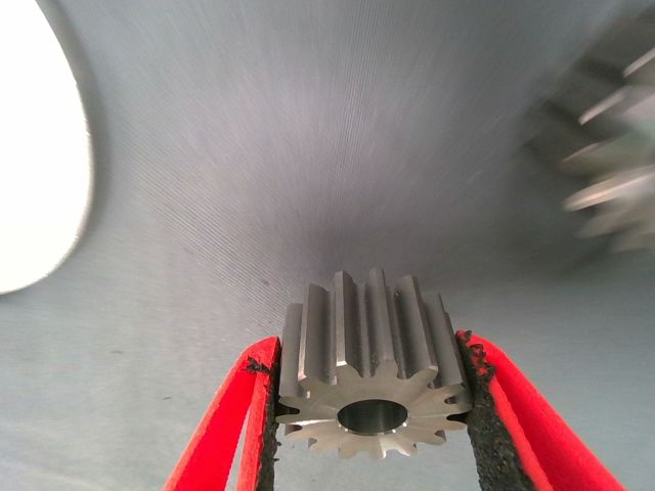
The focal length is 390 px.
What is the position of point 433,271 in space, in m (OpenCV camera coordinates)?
(0.032, 0.010, 0.125)

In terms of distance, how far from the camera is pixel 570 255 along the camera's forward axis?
0.404 ft

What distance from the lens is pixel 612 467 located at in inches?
7.11

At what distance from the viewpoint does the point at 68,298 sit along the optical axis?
0.419ft

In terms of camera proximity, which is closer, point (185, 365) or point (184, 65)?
point (184, 65)

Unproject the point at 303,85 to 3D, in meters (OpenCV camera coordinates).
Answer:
(-0.007, -0.036, 0.092)

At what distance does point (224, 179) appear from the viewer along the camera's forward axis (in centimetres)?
10.5

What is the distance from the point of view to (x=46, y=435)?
178 mm

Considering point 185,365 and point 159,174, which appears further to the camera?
point 185,365

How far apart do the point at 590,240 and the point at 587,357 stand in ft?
0.177

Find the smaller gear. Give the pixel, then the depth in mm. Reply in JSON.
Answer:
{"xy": [370, 378], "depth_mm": 75}

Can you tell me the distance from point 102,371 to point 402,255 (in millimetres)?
124

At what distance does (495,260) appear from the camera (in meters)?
0.123

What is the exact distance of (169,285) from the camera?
0.413 feet

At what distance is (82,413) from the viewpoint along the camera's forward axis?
16.8 centimetres

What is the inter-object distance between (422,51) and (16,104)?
9.4 centimetres

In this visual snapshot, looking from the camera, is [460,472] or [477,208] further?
[460,472]

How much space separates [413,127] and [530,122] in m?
0.030
